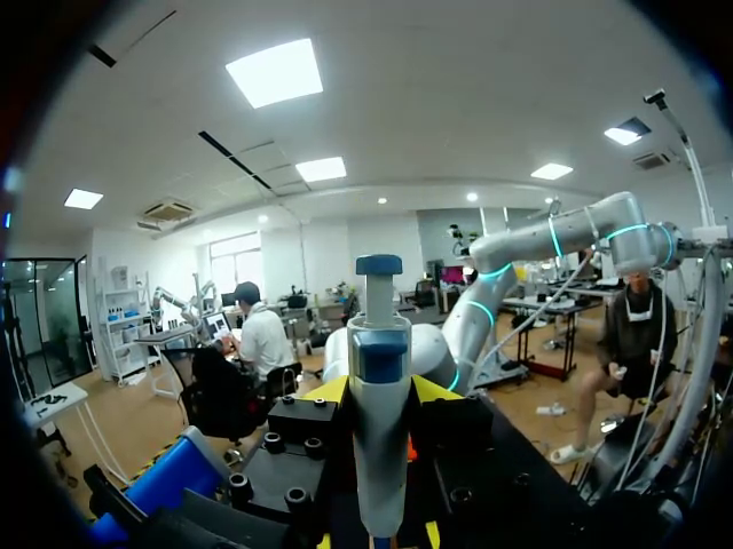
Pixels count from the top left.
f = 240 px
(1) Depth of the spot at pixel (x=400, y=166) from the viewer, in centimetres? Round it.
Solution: 313cm
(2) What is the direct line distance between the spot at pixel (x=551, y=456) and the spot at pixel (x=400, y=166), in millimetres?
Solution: 3589mm
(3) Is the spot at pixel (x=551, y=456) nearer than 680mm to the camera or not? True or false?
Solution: False
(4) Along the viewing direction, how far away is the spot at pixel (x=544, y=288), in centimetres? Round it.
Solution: 353cm
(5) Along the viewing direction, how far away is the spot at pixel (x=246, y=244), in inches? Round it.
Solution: 198in
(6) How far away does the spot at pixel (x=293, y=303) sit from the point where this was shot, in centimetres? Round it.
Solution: 303cm
